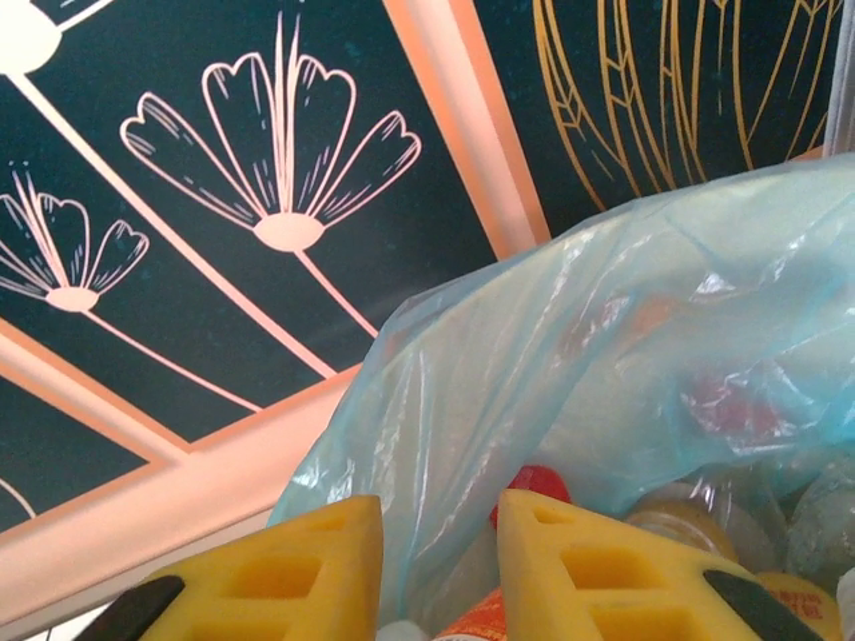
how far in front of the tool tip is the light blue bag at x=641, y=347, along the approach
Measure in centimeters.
Roughly 9.1 cm.
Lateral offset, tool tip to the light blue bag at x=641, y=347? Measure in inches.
2.8 in to the right.
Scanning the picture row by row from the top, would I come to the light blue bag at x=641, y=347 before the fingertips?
Yes.
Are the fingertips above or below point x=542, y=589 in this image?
Above.
